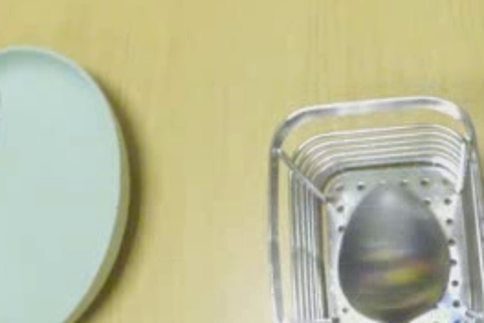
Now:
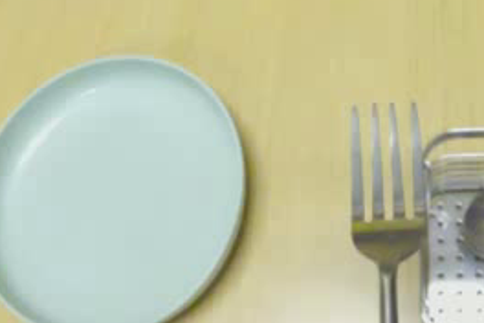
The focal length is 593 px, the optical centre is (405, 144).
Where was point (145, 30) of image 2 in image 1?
[39, 13]
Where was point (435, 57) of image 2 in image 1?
[337, 14]
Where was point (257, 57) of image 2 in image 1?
[147, 31]
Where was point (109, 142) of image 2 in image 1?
[4, 138]
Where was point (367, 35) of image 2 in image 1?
out of view
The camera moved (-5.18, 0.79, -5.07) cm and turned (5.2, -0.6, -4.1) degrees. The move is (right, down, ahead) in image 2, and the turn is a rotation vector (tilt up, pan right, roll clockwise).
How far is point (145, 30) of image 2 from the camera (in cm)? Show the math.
In image 1: (39, 13)
Lens distortion: too large to triangulate
Depth by eye ≈ 42.5 cm
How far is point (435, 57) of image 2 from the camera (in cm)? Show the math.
In image 1: (337, 14)
Lens distortion: too large to triangulate
Depth by eye ≈ 40.3 cm
